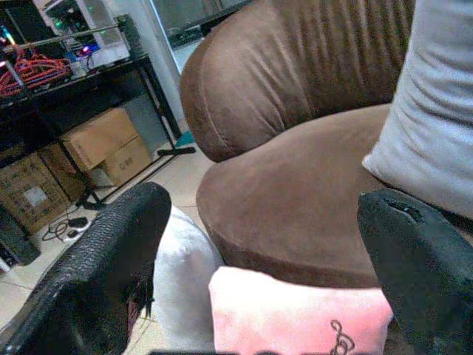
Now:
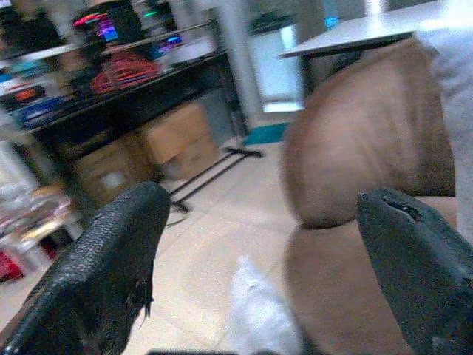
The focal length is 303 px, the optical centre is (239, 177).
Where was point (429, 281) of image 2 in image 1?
on the gripper
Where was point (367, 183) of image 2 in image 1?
[266, 108]
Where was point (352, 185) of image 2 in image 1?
[251, 110]
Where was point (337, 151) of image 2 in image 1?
[230, 78]
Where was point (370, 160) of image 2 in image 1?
[264, 86]
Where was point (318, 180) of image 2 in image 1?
[216, 106]
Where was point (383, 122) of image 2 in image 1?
[269, 51]
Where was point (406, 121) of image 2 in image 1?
[290, 48]
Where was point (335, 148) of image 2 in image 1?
[228, 75]
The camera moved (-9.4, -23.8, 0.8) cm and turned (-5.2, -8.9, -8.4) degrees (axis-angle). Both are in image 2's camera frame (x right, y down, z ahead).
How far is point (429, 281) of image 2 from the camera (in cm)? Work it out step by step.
Match in image 1: it moves with the camera, so can't triangulate
Depth ≈ 6.5 cm
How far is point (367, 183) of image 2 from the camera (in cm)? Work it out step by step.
Match in image 1: (266, 108)
Lens distortion: small
Without the rotation = (266, 108) rotated by (5.2, 8.9, 8.4) degrees = (328, 84)
Parallax in y = 84 - 183 = -99 px
Pixels from centre = 84 - 177 = -93 px
Depth = (focal length × move down - pixels from centre × move ahead) / parallax = (303 × (-23.8) - (-93) × 0.8) / (-99) = (-7211.4 - (-74.4)) / (-99) = -7137 / (-99) = 72.1 cm
